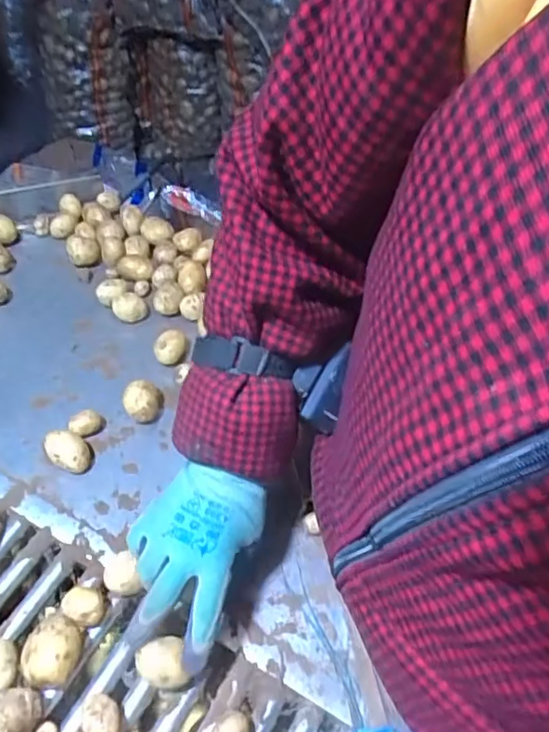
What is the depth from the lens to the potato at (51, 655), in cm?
46.8
